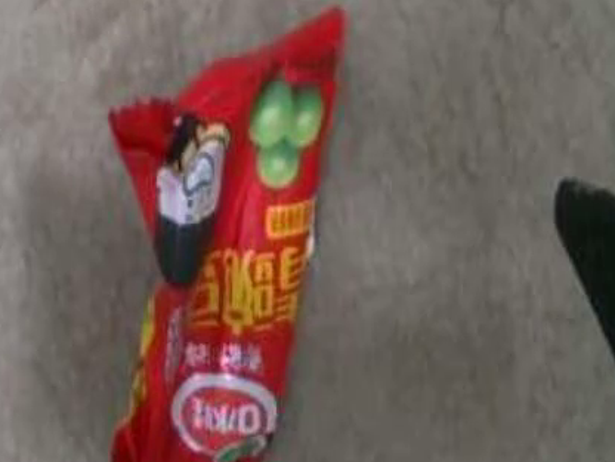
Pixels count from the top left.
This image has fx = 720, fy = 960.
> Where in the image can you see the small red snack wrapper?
x=222, y=286
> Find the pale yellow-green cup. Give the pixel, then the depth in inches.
Not found.
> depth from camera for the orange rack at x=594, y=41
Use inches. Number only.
No orange rack in this image.
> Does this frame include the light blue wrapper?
No.
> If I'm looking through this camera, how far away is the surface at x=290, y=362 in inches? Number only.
5
